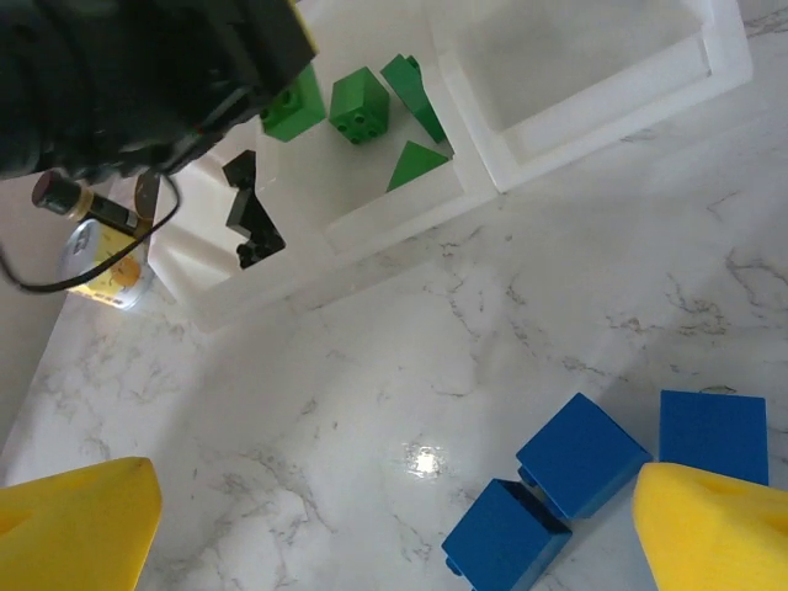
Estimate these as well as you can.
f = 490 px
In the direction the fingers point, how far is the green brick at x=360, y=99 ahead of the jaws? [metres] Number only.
0.299

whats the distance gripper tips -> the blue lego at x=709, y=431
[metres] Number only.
0.135

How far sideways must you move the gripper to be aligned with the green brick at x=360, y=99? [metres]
left: 0.028

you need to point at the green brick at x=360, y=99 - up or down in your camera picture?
up

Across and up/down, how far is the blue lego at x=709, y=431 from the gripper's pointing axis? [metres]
right: 0.110, then down: 0.041

